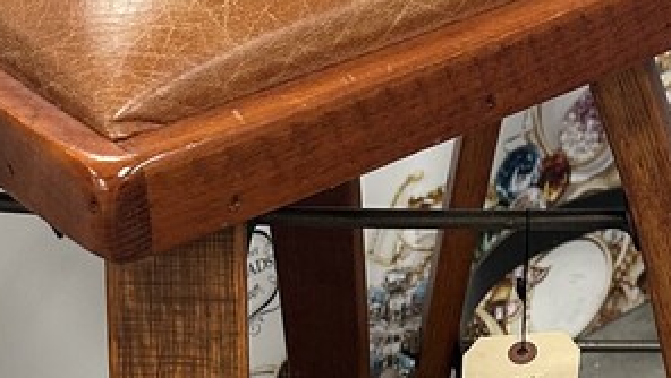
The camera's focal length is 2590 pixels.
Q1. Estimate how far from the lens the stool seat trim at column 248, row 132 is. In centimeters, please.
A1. Maybe 105.9 centimeters.

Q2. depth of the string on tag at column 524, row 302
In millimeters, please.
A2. 1335 millimeters.

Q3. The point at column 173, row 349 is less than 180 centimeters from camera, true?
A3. yes

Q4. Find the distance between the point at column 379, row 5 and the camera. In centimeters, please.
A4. 109.9 centimeters.

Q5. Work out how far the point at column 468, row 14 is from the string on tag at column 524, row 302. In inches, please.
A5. About 9.4 inches.

